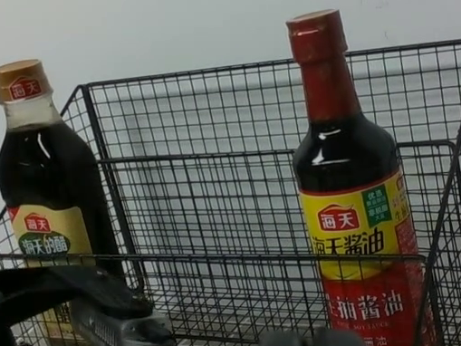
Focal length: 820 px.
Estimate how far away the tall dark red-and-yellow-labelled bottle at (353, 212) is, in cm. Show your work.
Physical size ≈ 6.4 cm
Edges: (306, 223), (407, 200)
Size in pixels = √((407 − 306)² + (223 − 200)²) = 104 px
Distance = focal length × physical size / size in pixels = 820 × 6.4 / 104 = 50.5 cm
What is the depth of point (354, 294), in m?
0.505
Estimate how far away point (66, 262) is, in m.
0.594
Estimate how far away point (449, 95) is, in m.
0.611
